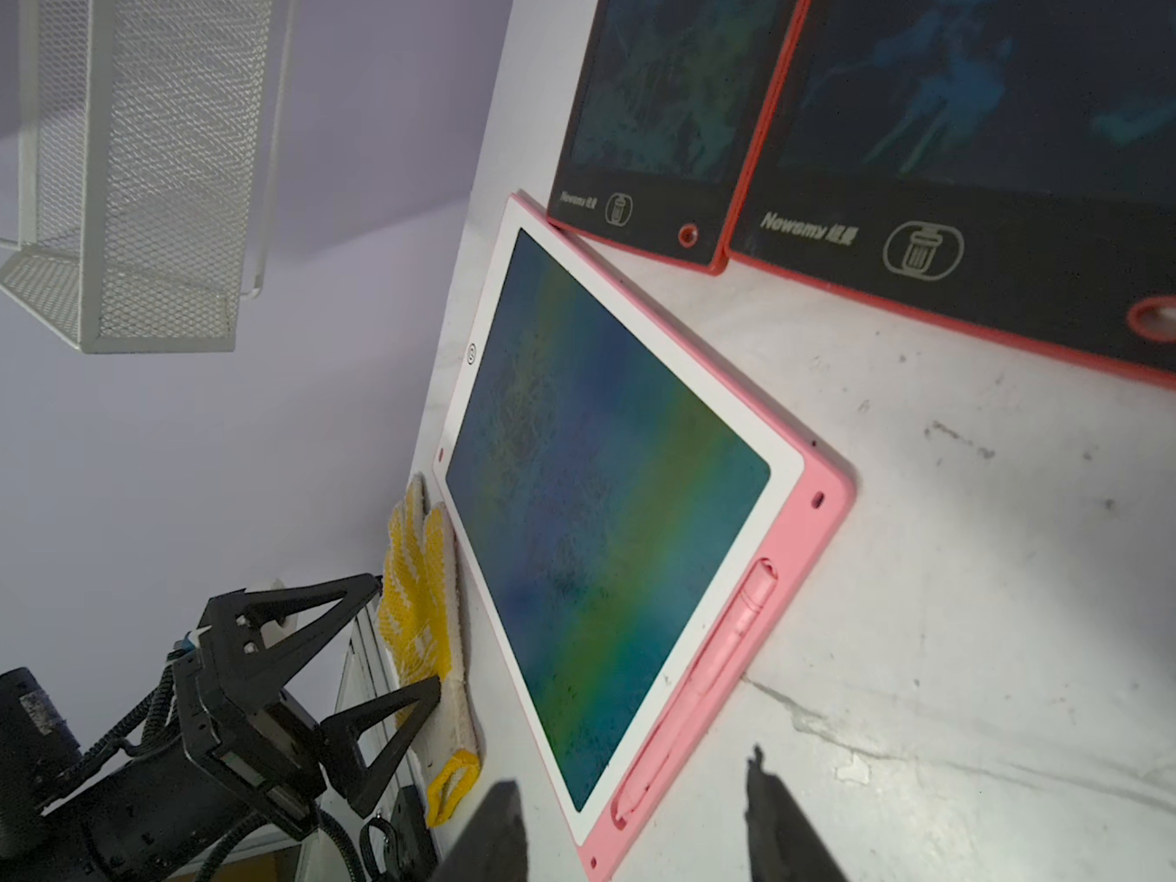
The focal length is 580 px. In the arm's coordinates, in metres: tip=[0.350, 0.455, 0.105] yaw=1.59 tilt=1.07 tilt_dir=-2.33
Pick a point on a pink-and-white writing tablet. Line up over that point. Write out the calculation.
Pink-and-white writing tablet: at (599, 547)
Spot straight below the gripper: (901, 742)
Offset right in the image ≈ -0.127 m
Offset up in the image ≈ 0.054 m
Image right, in the arm's axes = (cos(yaw), sin(yaw)) = (cos(1.59), sin(1.59)) = (-0.019, 1.000)
Image up, in the arm's axes = (-sin(yaw), cos(yaw)) = (-1.000, -0.019)
Move = offset right * image right + offset up * image up = -0.127 * (-0.019, 1.000) + 0.054 * (-1.000, -0.019) = (-0.052, -0.128) m
Target = tip + move = (0.350, 0.455) + (-0.052, -0.128) = (0.298, 0.327) m
Length of the move = sqrt((-0.052)^2 + (-0.128)^2) = 0.138 m
Lined up before the move (within 0.02 m)? 0.138 >= 0.02, so no
